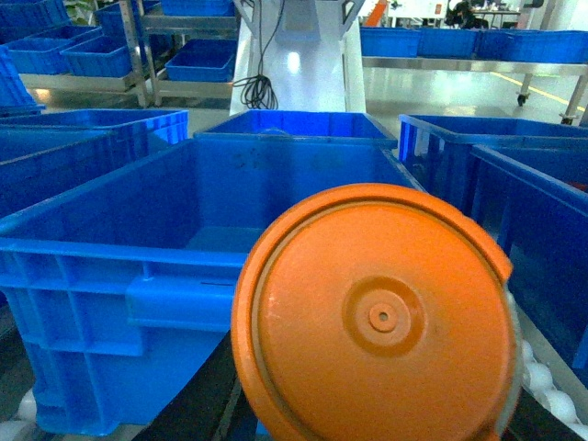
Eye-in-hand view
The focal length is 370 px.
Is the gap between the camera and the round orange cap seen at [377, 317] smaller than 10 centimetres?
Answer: yes
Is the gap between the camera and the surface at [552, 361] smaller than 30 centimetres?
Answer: no
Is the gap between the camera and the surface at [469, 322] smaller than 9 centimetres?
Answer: yes
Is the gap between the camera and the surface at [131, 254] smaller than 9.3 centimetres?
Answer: no
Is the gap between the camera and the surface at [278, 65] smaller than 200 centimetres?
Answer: yes
